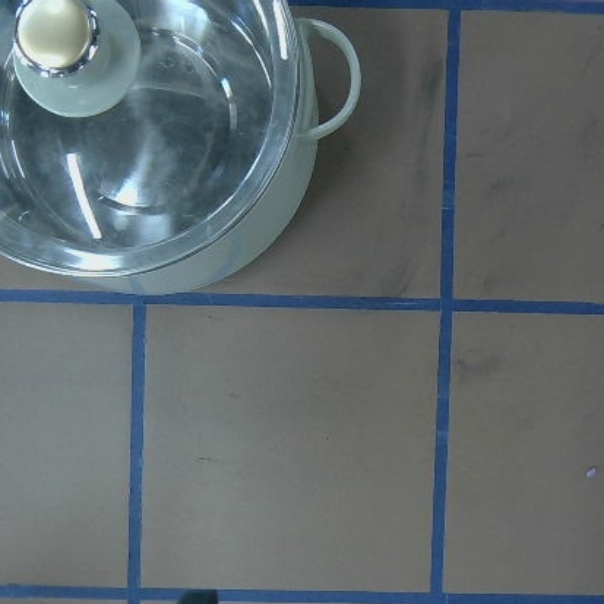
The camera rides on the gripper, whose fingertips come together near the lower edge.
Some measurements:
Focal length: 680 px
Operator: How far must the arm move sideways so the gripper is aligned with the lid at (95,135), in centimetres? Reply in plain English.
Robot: Laterally, the lid at (95,135) lies away from the gripper tips by 20.3 centimetres to the left.
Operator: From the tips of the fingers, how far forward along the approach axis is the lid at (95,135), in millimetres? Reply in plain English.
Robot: The along-axis distance from the fingertips to the lid at (95,135) works out to 326 millimetres.
